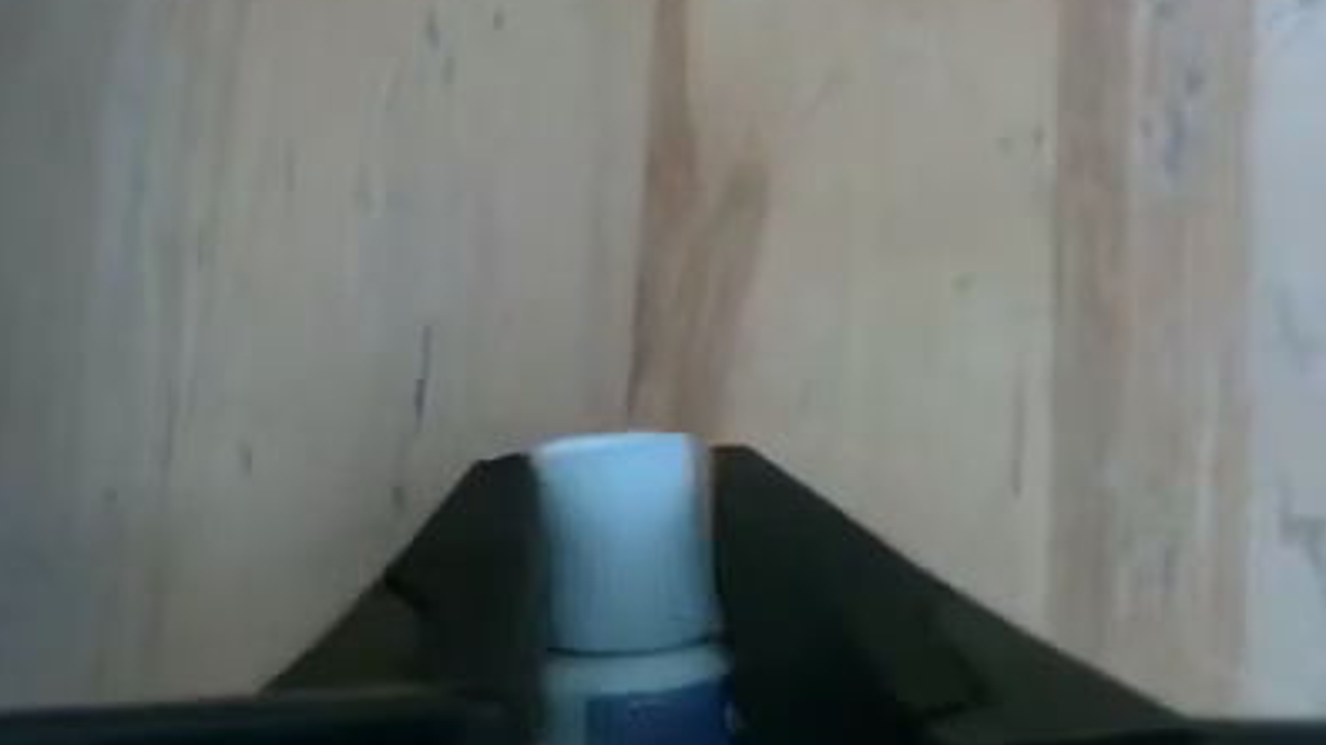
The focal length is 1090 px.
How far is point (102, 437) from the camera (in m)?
0.114
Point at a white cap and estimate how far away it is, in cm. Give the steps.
Location: (622, 481)
Opposite edges: (615, 433), (633, 651)
Apparent span = sqrt((633 - 615)**2 + (651 - 433)**2) = 219 px
Physical span ~ 1.8 cm
Depth = focal length * physical span / apparent span = 1090 * 1.8 / 219 = 9.0 cm
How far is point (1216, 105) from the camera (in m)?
0.125
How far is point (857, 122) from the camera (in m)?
0.123
